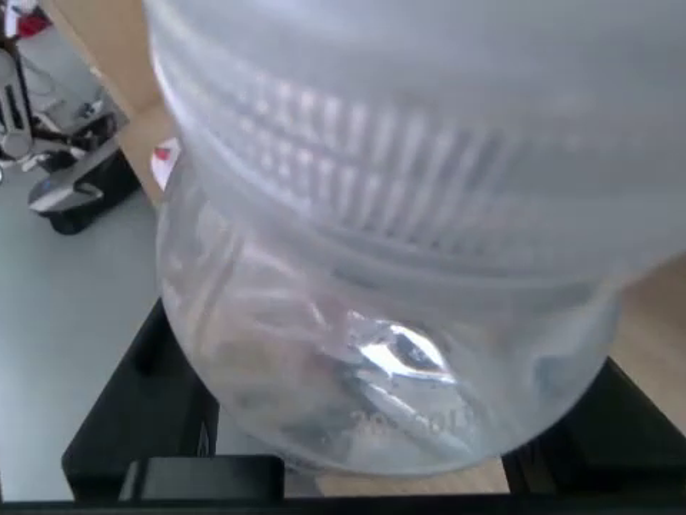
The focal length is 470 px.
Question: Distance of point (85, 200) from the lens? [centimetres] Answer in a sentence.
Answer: Judging by eye, point (85, 200) is 182 centimeters from the camera.

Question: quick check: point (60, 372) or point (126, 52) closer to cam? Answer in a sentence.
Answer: Of the two, point (60, 372) and point (126, 52), the one nearest the camera is point (126, 52).

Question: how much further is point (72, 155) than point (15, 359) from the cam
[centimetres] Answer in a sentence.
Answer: Along the optical axis, point (72, 155) lies beyond point (15, 359) by 30 centimeters.

